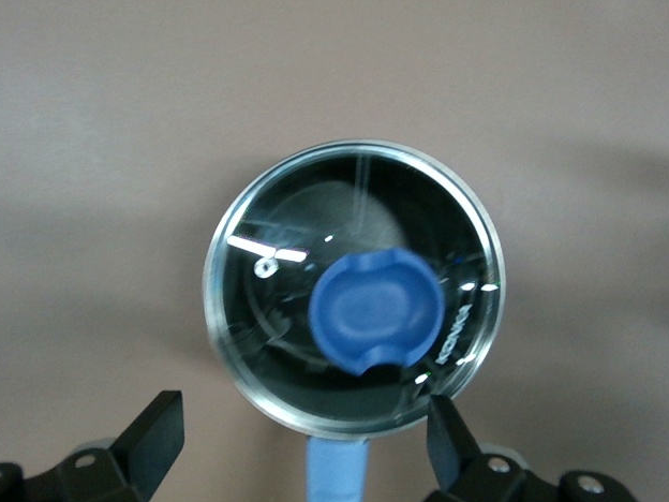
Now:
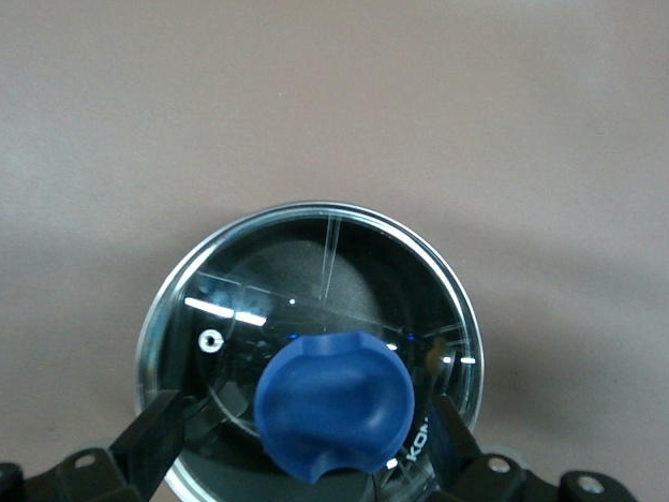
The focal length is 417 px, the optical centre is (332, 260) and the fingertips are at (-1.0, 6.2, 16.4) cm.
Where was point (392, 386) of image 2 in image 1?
[425, 293]
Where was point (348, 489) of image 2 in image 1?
[386, 397]
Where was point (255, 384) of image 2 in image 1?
[307, 299]
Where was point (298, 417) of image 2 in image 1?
[346, 321]
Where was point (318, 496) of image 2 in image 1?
[361, 400]
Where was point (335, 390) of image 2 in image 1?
[377, 297]
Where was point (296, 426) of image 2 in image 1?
[345, 328]
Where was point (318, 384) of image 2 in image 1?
[362, 293]
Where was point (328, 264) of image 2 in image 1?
[360, 199]
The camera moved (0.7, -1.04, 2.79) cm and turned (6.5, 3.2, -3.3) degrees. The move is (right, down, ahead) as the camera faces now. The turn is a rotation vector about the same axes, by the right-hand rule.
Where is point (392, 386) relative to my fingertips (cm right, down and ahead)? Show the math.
Match in image 1: (425, 293)
Lens distortion: small
Corrected for the turn = (425, 293) rotated by (-6.5, -3.2, 3.3) degrees = (399, 345)
Parallax in y = 345 - 386 = -41 px
Pixels from centre = 345 - 260 = 85 px
Depth = (focal length * move down - pixels from centre * move ahead) / parallax = (417 * (-1.04) - 85 * 2.79) / (-41) = (-433.68 - 237.15) / (-41) = -670.83 / (-41) = 16.4 cm
Right of the camera = (x - centre x) * depth / focal length = (392 - 332) * 16.4 / 417 = 2.4 cm
Down from the camera = (y - centre y) * depth / focal length = (386 - 260) * 16.4 / 417 = 5.0 cm
Offset = (right, down, depth) - fingertips = (2.4, 5.0, 16.4) - (-1.0, 6.2, 16.4) = (3.4, -1.2, 0.0) cm
Is that point where the fingertips would close? maybe
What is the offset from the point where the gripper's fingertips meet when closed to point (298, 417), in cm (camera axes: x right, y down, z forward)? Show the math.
Match in image 1: (346, 321)
Lens distortion: small
Corrected for the turn = (346, 321) rotated by (-6.5, -3.2, 3.3) degrees = (318, 370)
Parallax in y = 370 - 417 = -47 px
Pixels from centre = 370 - 260 = 110 px
Depth = (focal length * move down - pixels from centre * move ahead) / parallax = (417 * (-1.04) - 110 * 2.79) / (-47) = (-433.68 - 306.9) / (-47) = -740.58 / (-47) = 15.8 cm
Right of the camera = (x - centre x) * depth / focal length = (298 - 332) * 15.8 / 417 = -1.3 cm
Down from the camera = (y - centre y) * depth / focal length = (417 - 260) * 15.8 / 417 = 5.9 cm
Offset = (right, down, depth) - fingertips = (-1.3, 5.9, 15.8) - (-1.0, 6.2, 16.4) = (-0.3, -0.3, -0.6) cm
Is that point where the fingertips would close? yes
